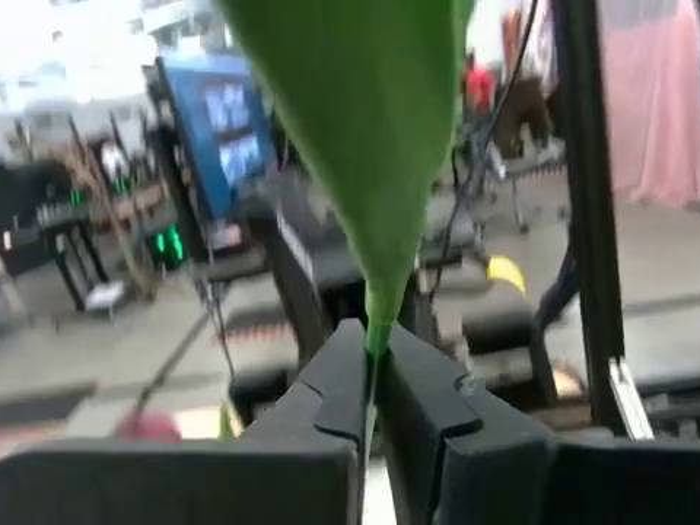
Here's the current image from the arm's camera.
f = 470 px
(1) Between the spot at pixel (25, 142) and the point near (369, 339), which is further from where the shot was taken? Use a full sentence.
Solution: For the point near (369, 339) versus the spot at pixel (25, 142), the deeper object is the spot at pixel (25, 142).
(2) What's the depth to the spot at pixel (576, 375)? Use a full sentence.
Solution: The spot at pixel (576, 375) has a depth from the camera of 0.74 meters.
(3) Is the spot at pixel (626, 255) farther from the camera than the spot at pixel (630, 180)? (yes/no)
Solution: No.
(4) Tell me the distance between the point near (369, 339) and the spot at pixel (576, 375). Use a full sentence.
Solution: The distance separating the point near (369, 339) and the spot at pixel (576, 375) is roughly 0.75 meters.
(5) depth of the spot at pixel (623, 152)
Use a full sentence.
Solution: From where the picture was taken, the spot at pixel (623, 152) is about 3.78 meters away.
